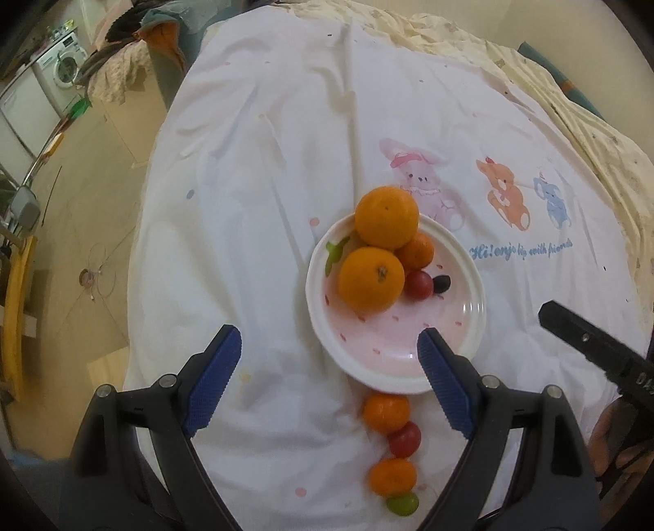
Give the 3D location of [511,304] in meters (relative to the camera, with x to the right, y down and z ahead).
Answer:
(0.237, 0.055, 0.260)

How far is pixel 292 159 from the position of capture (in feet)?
0.935

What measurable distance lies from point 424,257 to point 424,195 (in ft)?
0.341

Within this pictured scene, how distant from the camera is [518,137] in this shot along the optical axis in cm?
40.4

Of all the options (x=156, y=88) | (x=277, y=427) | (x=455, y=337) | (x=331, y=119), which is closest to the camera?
(x=277, y=427)

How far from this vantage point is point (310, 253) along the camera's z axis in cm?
24.9

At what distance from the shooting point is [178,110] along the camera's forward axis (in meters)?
0.253

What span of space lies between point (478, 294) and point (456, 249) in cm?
6.0

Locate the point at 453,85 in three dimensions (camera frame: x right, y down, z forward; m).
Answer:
(0.298, -0.420, 0.435)

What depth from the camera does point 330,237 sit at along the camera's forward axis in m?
0.248

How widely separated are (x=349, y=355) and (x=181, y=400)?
0.556 ft

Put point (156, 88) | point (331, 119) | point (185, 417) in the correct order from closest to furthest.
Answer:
point (185, 417), point (331, 119), point (156, 88)

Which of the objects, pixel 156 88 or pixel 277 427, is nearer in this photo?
pixel 277 427

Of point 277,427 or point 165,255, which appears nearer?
point 277,427

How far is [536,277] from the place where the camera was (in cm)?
28.6

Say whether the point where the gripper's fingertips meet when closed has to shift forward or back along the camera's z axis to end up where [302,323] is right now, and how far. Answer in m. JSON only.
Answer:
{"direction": "forward", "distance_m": 0.094}

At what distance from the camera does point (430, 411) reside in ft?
0.697

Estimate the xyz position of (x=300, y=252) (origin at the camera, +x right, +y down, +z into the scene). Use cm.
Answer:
(-2.8, -1.0, 24.8)

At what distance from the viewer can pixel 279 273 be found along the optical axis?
23.6 centimetres

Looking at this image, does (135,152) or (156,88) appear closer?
(156,88)

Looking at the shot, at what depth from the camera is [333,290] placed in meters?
0.242

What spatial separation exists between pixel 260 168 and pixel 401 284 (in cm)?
19.9

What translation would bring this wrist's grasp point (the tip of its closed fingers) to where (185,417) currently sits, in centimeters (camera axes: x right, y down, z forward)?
(-4.2, 1.1, -7.5)

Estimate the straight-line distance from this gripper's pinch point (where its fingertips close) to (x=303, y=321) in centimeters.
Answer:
10.0

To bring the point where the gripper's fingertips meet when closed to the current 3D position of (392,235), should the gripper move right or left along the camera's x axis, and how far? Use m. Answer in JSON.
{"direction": "right", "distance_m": 0.059}

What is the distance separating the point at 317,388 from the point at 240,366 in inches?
2.80

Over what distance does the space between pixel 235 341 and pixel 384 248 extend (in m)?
0.167
